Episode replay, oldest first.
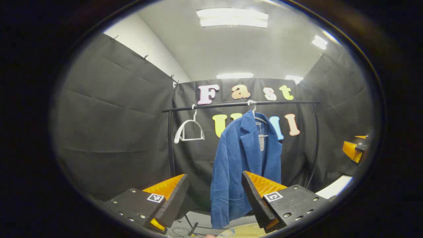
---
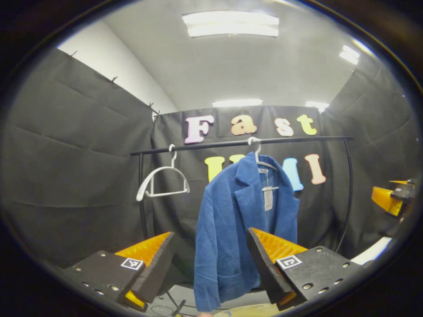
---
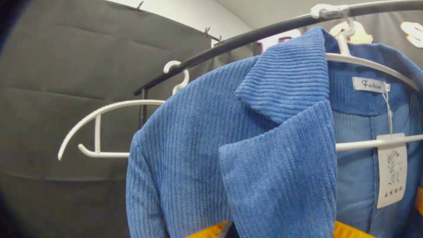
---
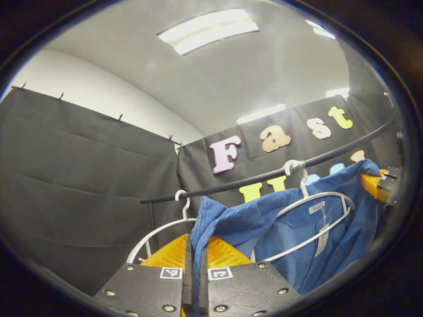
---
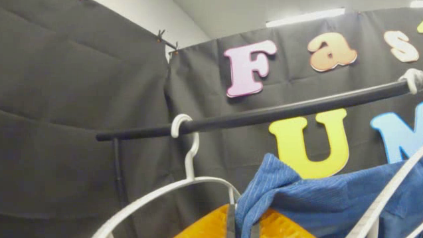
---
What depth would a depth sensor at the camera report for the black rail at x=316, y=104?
Approximately 0.21 m
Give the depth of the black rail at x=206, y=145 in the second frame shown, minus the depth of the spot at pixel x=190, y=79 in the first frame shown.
-2.51 m
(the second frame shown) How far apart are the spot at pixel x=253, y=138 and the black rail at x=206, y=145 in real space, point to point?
Approximately 0.17 m
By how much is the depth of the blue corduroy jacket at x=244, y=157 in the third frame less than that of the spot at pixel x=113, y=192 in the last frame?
0.62 m
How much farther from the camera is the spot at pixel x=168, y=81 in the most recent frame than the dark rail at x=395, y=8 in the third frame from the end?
1.05 m
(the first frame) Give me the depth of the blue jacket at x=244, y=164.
Approximately 0.38 m
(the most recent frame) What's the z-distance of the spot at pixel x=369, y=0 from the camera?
Approximately 1.77 m
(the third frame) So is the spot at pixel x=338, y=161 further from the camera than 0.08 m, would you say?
Yes
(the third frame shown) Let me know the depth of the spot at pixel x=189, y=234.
Approximately 0.12 m
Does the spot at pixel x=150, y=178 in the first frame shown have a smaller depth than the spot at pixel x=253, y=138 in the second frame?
No
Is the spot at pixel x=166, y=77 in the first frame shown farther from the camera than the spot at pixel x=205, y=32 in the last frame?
No
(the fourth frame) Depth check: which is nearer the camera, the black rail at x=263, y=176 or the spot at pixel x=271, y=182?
The black rail at x=263, y=176
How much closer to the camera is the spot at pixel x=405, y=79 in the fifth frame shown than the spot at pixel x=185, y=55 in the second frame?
1.32 m
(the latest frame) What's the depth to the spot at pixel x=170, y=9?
Approximately 1.86 m
